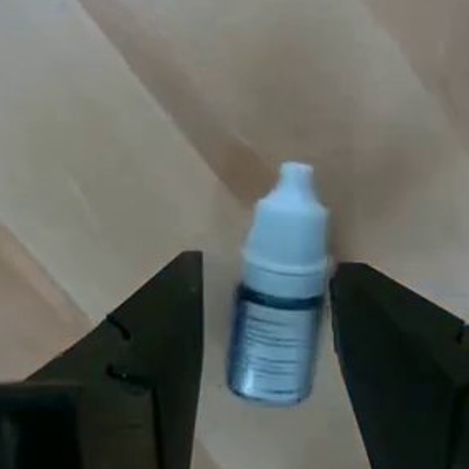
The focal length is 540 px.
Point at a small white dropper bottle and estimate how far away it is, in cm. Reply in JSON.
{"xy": [279, 288], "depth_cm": 10.7}
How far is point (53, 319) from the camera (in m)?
0.123
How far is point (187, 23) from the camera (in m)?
0.110
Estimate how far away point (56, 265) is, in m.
0.120
